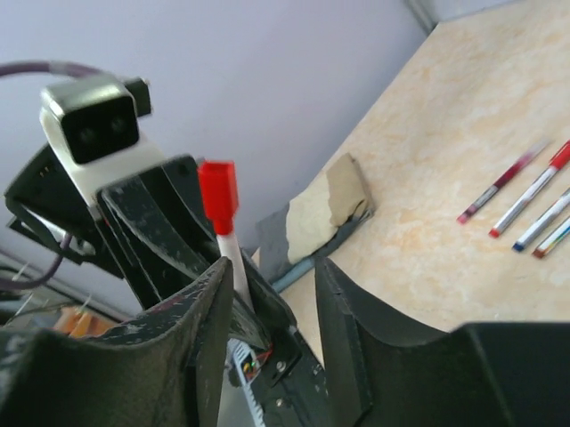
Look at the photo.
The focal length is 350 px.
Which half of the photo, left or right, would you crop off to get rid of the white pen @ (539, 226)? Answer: Right
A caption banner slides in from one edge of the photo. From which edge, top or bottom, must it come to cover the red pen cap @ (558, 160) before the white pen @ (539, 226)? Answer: Top
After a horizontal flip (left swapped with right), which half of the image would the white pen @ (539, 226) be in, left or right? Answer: Left
